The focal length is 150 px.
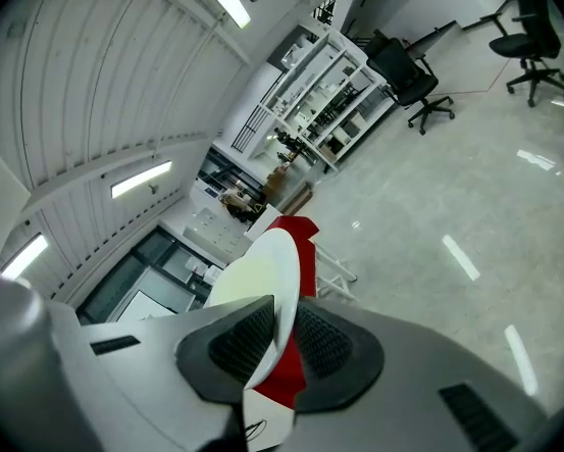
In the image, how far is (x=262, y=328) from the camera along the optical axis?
93 millimetres

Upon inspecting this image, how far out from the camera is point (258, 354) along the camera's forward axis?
3.51 inches

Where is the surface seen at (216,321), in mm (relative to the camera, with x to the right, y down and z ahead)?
(-34, 49, 68)

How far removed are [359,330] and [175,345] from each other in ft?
0.269

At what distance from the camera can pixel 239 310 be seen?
0.269ft

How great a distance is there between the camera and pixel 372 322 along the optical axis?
6.3 cm

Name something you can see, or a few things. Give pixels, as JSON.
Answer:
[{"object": "plate", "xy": [258, 272]}]

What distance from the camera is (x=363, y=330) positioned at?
0.060 metres

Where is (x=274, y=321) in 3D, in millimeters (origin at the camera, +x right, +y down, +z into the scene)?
(-5, 71, 103)

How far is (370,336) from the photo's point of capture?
0.179ft

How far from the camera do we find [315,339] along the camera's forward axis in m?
0.079

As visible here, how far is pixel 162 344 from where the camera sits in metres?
0.046
